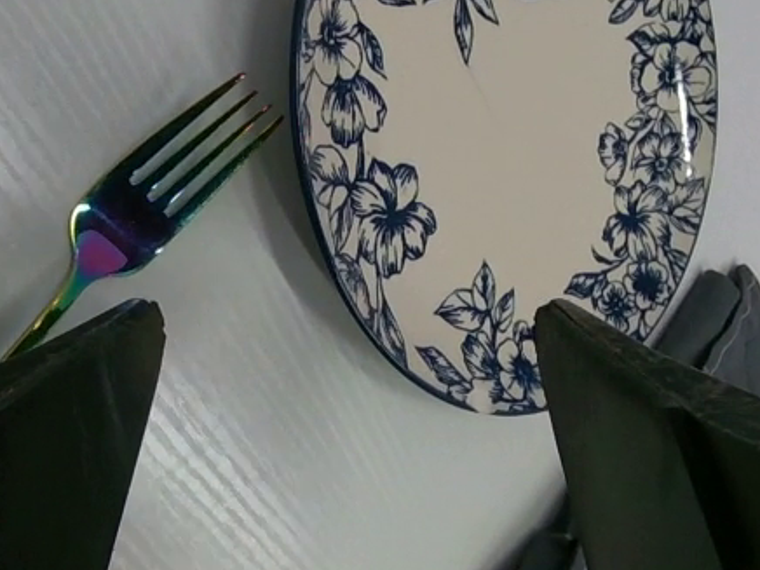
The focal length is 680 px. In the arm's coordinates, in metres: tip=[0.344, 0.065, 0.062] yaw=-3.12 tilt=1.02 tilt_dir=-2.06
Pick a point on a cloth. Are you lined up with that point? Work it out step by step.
Cloth: pixel (720, 330)
Spot straight below the gripper: (242, 293)
Error right in the image ≈ 0.253 m
Error up in the image ≈ -0.039 m
Image right, in the arm's axes = (cos(yaw), sin(yaw)) = (cos(-3.12), sin(-3.12)) = (-1.000, -0.022)
Image up, in the arm's axes = (-sin(yaw), cos(yaw)) = (0.022, -1.000)
Move = error right × image right + error up × image up = 0.253 × (-1.000, -0.022) + (-0.039) × (0.022, -1.000) = (-0.254, 0.033) m
New position = tip + move = (0.344, 0.065) + (-0.254, 0.033) = (0.090, 0.098) m
Distance to move = √((-0.254)² + 0.033²) = 0.256 m
Lined up (within 0.02 m)? 0.256 ≥ 0.02, so no
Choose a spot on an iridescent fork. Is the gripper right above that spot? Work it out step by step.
Iridescent fork: pixel (135, 211)
Spot straight below the gripper: (242, 293)
Error right in the image ≈ -0.029 m
Error up in the image ≈ 0.024 m
Image right, in the arm's axes = (cos(yaw), sin(yaw)) = (cos(-3.12), sin(-3.12)) = (-1.000, -0.022)
Image up, in the arm's axes = (-sin(yaw), cos(yaw)) = (0.022, -1.000)
Move = error right × image right + error up × image up = -0.029 × (-1.000, -0.022) + 0.024 × (0.022, -1.000) = (0.030, -0.023) m
New position = tip + move = (0.344, 0.065) + (0.030, -0.023) = (0.374, 0.042) m
Distance to move = √(0.030² + (-0.023)²) = 0.038 m
Lined up (within 0.02 m)? 0.038 ≥ 0.02, so no
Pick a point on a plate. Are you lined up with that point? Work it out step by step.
Plate: pixel (506, 63)
Spot straight below the gripper: (242, 293)
Error right in the image ≈ 0.100 m
Error up in the image ≈ 0.073 m
Image right, in the arm's axes = (cos(yaw), sin(yaw)) = (cos(-3.12), sin(-3.12)) = (-1.000, -0.022)
Image up, in the arm's axes = (-sin(yaw), cos(yaw)) = (0.022, -1.000)
Move = error right × image right + error up × image up = 0.100 × (-1.000, -0.022) + 0.073 × (0.022, -1.000) = (-0.098, -0.075) m
New position = tip + move = (0.344, 0.065) + (-0.098, -0.075) = (0.246, -0.010) m
Distance to move = √((-0.098)² + (-0.075)²) = 0.123 m
Lined up (within 0.02 m)? 0.123 ≥ 0.02, so no
